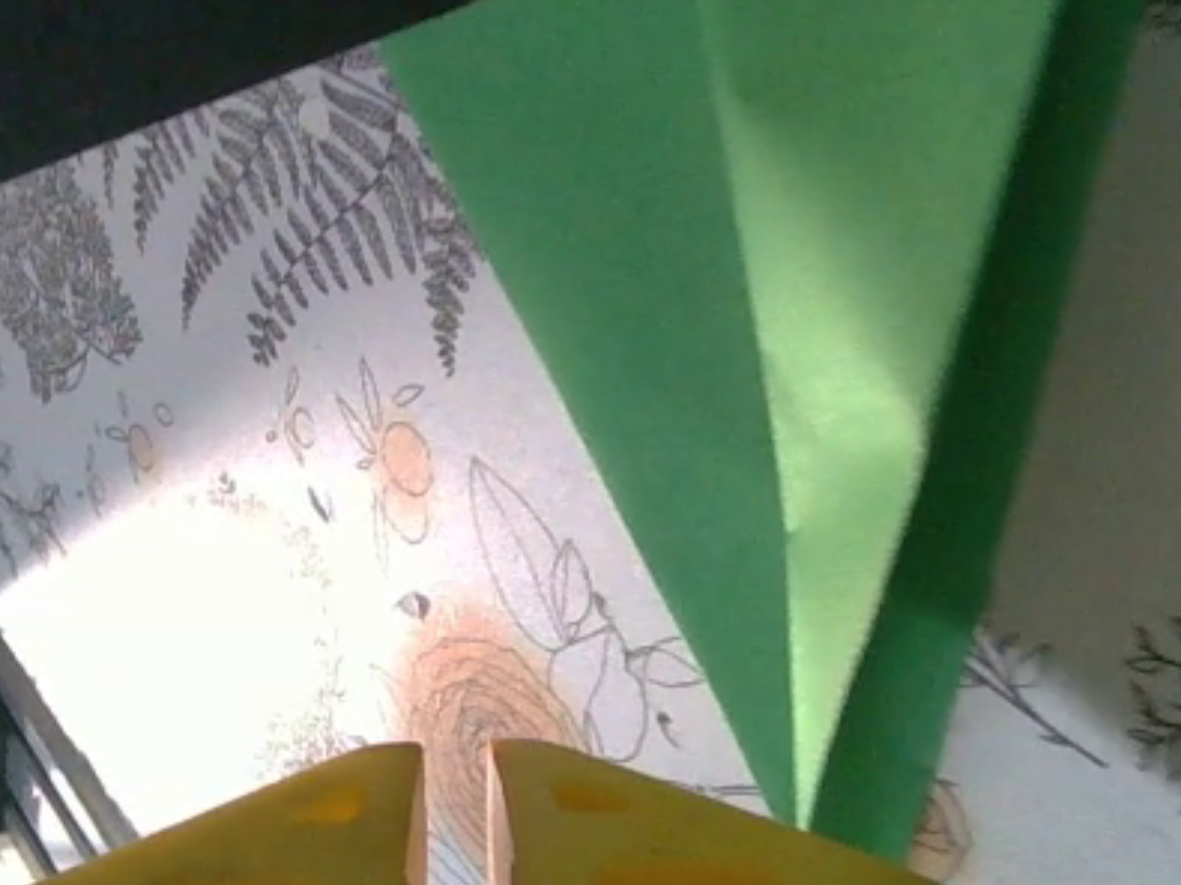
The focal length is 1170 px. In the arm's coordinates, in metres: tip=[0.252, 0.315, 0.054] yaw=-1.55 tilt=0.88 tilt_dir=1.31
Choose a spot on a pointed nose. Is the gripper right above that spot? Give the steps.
Pointed nose: at (793, 754)
Spot straight below the gripper: (760, 633)
Error right in the image: about 0.005 m
Error up in the image: about -0.012 m
Image right, in the arm's axes = (cos(yaw), sin(yaw)) = (cos(-1.55), sin(-1.55)) = (0.021, -1.000)
Image up, in the arm's axes = (-sin(yaw), cos(yaw)) = (1.000, 0.021)
Move = error right * image right + error up * image up = 0.005 * (0.021, -1.000) + (-0.012) * (1.000, 0.021) = (-0.012, -0.005) m
New position = tip + move = (0.252, 0.315) + (-0.012, -0.005) = (0.240, 0.310) m
Distance to move = sqrt((-0.012)^2 + (-0.005)^2) = 0.013 m
Lined up (within 0.02 m)? 0.013 < 0.02, so yes
